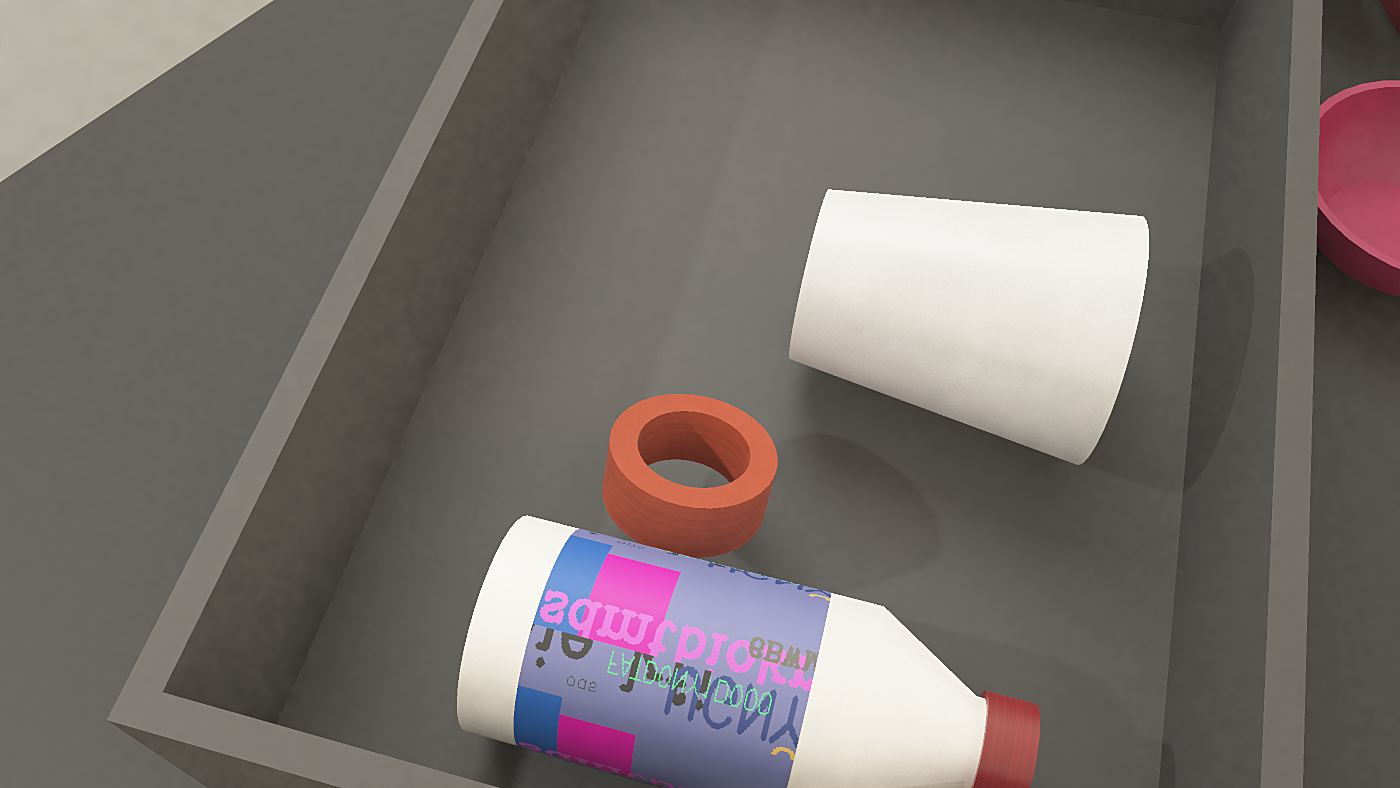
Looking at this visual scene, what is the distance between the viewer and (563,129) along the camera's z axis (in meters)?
0.460

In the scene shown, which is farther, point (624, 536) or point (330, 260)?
point (330, 260)

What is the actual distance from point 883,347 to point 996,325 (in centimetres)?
3.2

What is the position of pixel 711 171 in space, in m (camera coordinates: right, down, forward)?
(0.004, -0.081, 0.451)

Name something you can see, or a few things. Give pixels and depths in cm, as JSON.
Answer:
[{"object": "cup", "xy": [977, 311], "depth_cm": 34.4}]

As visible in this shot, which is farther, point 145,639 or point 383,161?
point 383,161

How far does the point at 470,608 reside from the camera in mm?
367

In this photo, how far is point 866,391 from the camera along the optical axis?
40.6cm

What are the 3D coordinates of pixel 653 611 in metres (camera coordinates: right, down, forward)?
(-0.011, 0.054, 0.306)

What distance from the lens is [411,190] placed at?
35.5cm

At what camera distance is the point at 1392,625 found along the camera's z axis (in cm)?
37.0

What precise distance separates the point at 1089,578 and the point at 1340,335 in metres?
0.134

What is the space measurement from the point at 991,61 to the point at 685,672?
11.43 inches

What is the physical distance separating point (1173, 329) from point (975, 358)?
0.110 metres

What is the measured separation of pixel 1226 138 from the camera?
1.441 feet

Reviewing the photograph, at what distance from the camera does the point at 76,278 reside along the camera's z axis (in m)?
0.429

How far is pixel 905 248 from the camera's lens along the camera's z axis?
0.351 m

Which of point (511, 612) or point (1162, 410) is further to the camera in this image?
point (1162, 410)
